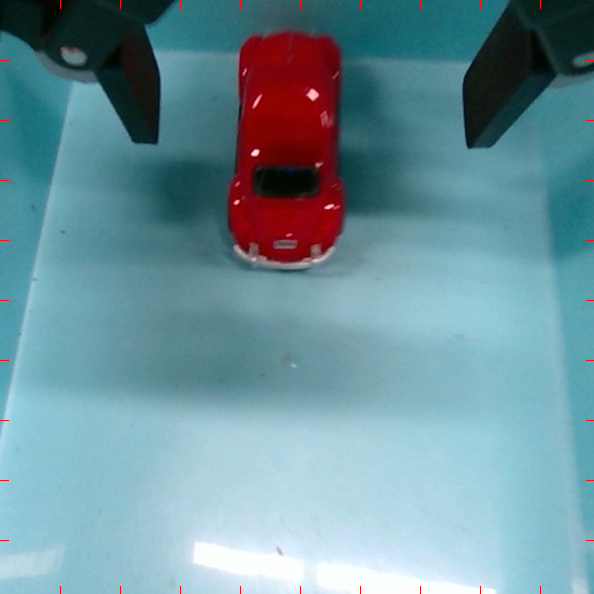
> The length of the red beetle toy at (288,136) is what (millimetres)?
Around 94 mm.
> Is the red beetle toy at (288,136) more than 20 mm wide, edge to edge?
Yes.
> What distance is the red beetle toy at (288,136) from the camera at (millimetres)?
Around 192 mm.
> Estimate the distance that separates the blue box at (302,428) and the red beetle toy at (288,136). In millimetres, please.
Around 110 mm.
